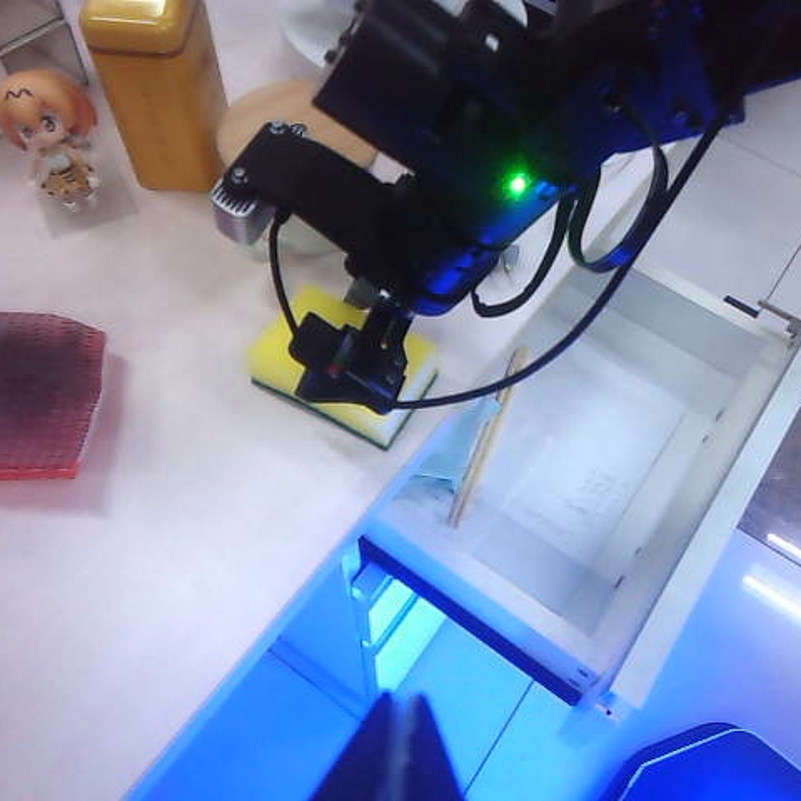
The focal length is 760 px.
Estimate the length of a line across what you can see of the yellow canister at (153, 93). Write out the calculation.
Physical size ≈ 8.2 cm
Opposite edges: (109, 104), (221, 78)
Size in pixels = √((221 − 109)² + (104 − 78)²) = 115 px
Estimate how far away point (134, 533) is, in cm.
43.6
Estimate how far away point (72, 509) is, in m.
0.439
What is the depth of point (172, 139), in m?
0.533
